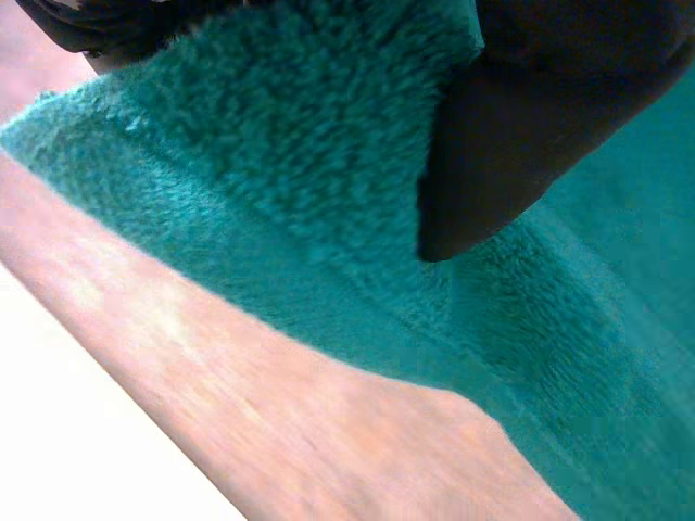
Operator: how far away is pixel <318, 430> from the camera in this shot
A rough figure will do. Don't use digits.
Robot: Fifty-three centimetres
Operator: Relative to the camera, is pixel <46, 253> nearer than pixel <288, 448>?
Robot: No
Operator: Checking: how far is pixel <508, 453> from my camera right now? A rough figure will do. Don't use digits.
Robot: Forty-seven centimetres
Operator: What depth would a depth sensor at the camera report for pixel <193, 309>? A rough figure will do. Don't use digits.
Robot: Sixty-two centimetres
